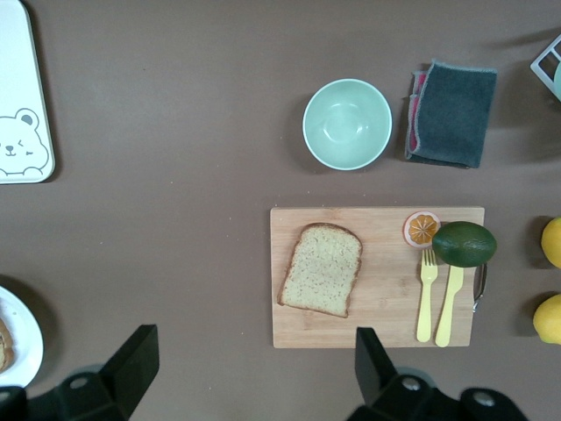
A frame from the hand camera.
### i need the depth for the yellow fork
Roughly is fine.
54cm

